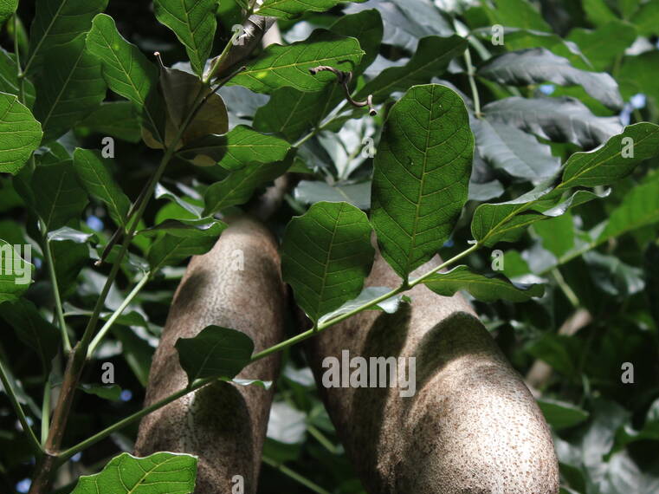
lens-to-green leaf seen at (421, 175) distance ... 129 centimetres
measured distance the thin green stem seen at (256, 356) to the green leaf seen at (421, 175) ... 20 centimetres
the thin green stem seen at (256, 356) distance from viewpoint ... 135 centimetres
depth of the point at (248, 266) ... 146 centimetres
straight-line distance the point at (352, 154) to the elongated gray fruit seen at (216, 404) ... 46 centimetres
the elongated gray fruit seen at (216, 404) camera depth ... 135 centimetres
